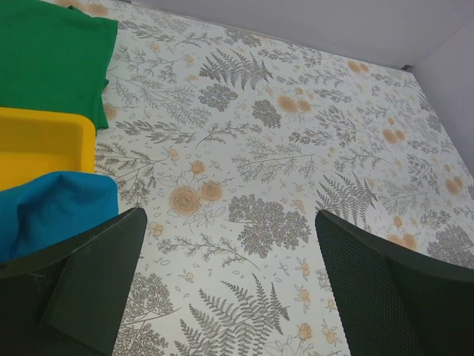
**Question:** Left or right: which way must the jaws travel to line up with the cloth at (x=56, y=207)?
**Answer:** Left.

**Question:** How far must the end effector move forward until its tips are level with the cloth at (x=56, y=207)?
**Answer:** 5.5 centimetres.

